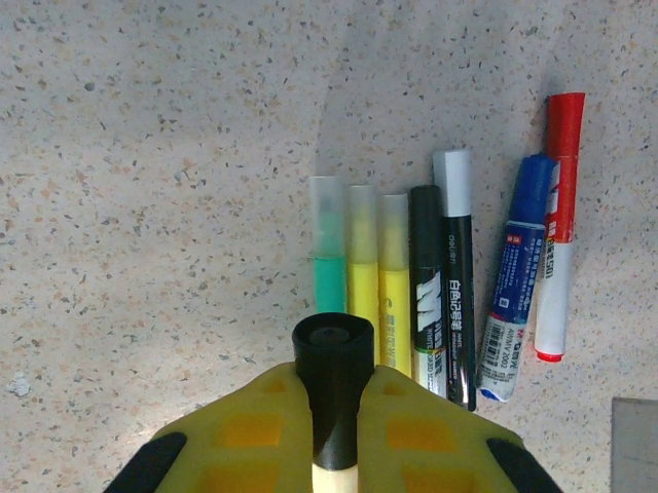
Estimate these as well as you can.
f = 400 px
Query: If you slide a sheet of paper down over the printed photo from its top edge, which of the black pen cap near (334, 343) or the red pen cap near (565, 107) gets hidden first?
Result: The red pen cap
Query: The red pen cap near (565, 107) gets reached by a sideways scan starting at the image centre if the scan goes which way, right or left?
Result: Right
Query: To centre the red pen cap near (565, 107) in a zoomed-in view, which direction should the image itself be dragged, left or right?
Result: Left
